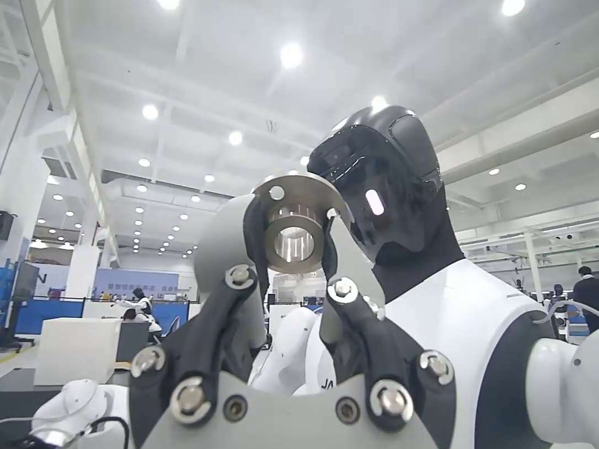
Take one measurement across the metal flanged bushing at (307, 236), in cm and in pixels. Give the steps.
Physical size ≈ 4.9 cm
Opposite edges: (296, 174), (314, 270)
Size in the image = √((314 - 296)² + (270 - 174)²) = 98 px
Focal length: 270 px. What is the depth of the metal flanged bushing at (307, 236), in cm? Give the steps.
Depth = focal length · physical size / size in the image = 270 · 4.9 / 98 = 13.5 cm
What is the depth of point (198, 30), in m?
3.985
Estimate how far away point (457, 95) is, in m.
4.830
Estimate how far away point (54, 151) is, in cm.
548.6
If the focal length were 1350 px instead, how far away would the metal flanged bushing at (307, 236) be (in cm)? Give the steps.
Depth = focal length · physical size / size in the image = 1350 · 4.9 / 98 = 67.5 cm
